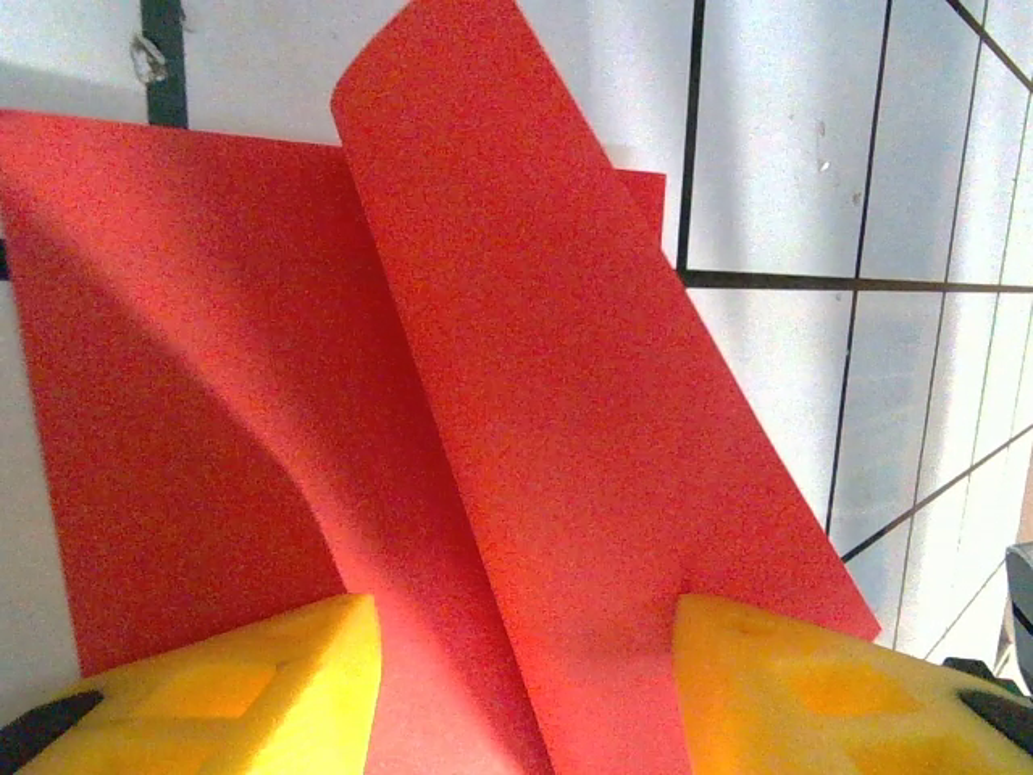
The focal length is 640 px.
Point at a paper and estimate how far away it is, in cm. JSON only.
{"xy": [281, 427], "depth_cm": 8.2}
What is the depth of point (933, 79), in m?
0.22
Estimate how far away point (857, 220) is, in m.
0.20
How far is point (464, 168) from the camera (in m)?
0.08
